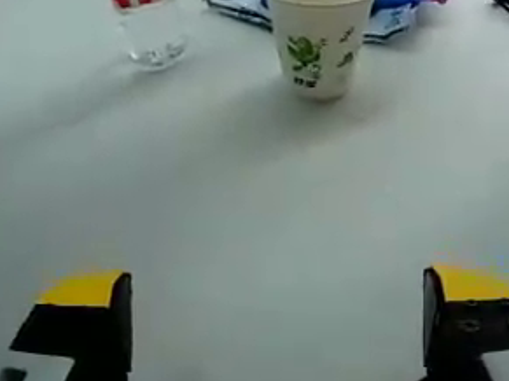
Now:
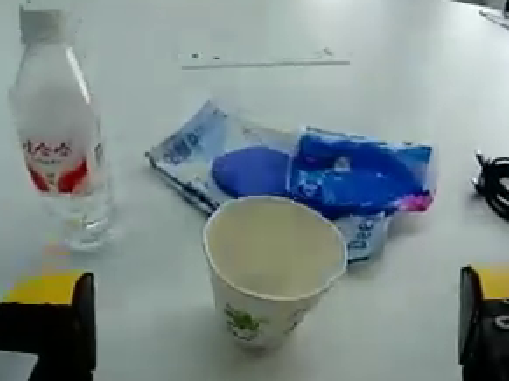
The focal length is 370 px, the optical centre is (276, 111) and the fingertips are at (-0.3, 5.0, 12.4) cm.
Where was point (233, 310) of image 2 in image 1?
[295, 42]
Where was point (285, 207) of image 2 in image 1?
out of view
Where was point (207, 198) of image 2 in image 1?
[259, 13]
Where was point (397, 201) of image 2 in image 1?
out of view
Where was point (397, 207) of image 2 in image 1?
out of view
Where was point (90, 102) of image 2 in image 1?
out of view
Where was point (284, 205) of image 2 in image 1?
out of view
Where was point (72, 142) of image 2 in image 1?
out of view
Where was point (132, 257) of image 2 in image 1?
[201, 66]
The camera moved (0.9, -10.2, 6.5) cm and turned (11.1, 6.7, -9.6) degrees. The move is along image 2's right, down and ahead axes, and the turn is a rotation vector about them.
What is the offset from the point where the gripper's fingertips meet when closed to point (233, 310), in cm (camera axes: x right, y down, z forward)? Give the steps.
Same point in image 1: (295, 42)
Lens distortion: too large to triangulate
Depth ≈ 17.1 cm
Right of the camera ≈ -2.2 cm
Down from the camera ≈ 10.3 cm
From the fingertips = (right, down, depth) - fingertips = (-2.2, 10.3, 17.1) - (-0.3, 5.0, 12.4) = (-1.9, 5.3, 4.7) cm
Between the fingers? no
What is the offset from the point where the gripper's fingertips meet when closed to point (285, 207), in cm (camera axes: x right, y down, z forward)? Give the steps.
Same point in image 1: out of view, so can't triangulate
Depth ≈ 20.5 cm
Right of the camera = (x - centre x) · depth / focal length = (285 - 276) · 20.5 / 370 = 0.5 cm
Down from the camera = (y - centre y) · depth / focal length = (207 - 111) · 20.5 / 370 = 5.3 cm
From the fingertips = (right, down, depth) - fingertips = (0.5, 5.3, 20.5) - (-0.3, 5.0, 12.4) = (0.8, 0.3, 8.1) cm
Between the fingers? no
